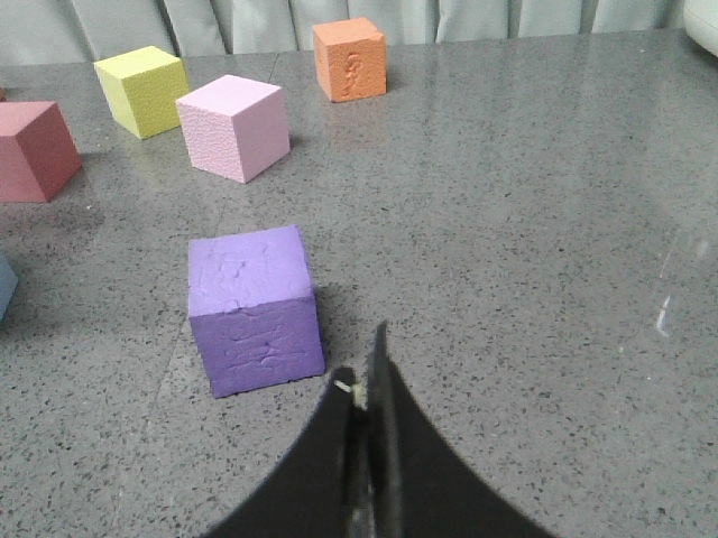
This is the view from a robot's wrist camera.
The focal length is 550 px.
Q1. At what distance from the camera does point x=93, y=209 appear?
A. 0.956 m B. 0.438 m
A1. B. 0.438 m

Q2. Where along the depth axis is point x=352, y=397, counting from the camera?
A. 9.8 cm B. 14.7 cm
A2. A. 9.8 cm

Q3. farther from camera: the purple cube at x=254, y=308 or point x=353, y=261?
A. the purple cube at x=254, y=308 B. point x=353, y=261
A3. B. point x=353, y=261

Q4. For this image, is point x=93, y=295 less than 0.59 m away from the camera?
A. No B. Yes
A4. B. Yes

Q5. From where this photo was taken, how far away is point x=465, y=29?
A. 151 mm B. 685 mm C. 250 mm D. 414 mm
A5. B. 685 mm

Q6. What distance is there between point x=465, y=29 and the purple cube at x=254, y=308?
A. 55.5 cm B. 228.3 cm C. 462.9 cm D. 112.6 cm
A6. A. 55.5 cm

